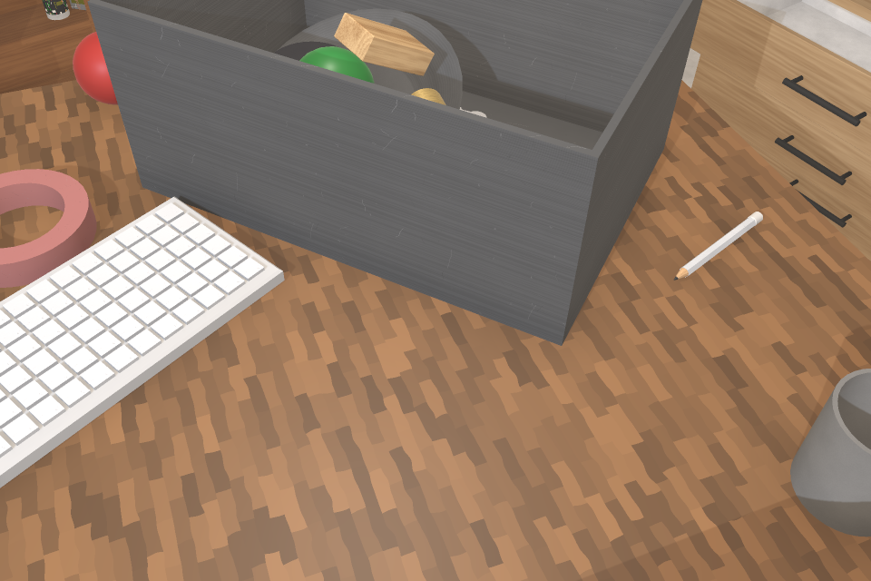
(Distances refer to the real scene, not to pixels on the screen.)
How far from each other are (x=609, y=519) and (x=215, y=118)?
39.0cm

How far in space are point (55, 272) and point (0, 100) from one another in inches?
10.73

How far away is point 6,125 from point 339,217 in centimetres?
36.7

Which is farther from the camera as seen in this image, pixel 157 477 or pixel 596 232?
pixel 596 232

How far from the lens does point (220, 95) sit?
0.612 m

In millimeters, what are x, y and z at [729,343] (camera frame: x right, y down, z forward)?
(213, 39, 627)

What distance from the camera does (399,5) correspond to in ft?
2.640

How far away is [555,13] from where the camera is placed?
0.737 metres

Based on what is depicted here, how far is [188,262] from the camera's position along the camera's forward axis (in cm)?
65.0

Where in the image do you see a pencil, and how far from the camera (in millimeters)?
(719,245), 685 millimeters

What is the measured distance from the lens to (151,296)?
0.629m

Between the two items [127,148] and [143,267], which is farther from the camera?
[127,148]

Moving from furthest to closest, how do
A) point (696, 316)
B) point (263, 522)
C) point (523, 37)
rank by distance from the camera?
point (523, 37) → point (696, 316) → point (263, 522)

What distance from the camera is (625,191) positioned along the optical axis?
0.650 metres

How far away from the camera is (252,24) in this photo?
78.8cm

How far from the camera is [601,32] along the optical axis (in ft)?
2.391

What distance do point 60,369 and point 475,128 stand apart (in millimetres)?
319

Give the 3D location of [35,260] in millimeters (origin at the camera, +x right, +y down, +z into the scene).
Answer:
(-298, -23, 644)
